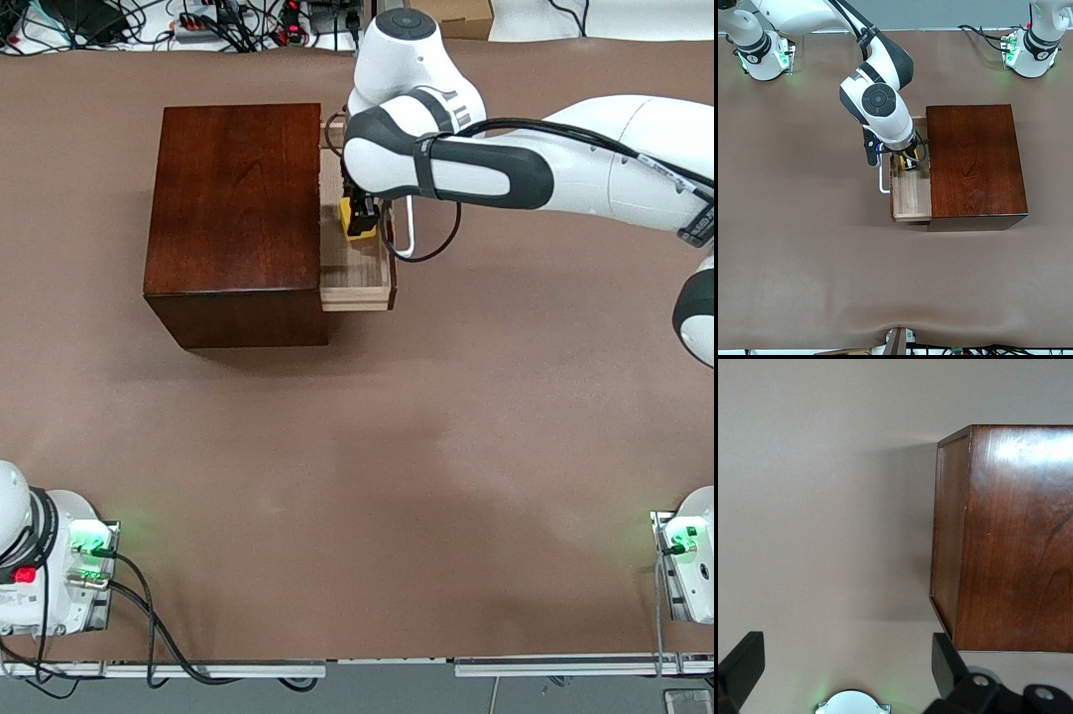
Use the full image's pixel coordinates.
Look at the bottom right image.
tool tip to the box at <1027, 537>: 356 millimetres
